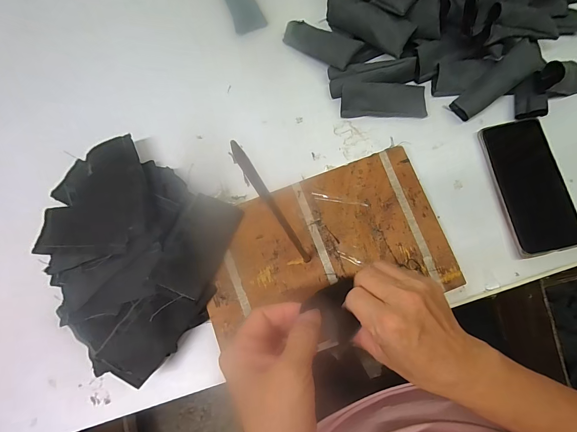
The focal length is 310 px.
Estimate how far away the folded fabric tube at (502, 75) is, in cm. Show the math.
Endpoints: (452, 112), (539, 48)
Real size ≈ 12.8 cm
Apparent size = √((539 − 452)² + (112 − 48)²) = 108 px
Distance from the camera = focal length × real size ÷ apparent size = 310 × 12.8 ÷ 108 = 36.7 cm
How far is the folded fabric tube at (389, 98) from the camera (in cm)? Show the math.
Endpoints: (340, 100), (425, 100)
Real size ≈ 10.2 cm
Apparent size = 425 − 340 = 85 px
Distance from the camera = focal length × real size ÷ apparent size = 310 × 10.2 ÷ 85 = 37.2 cm
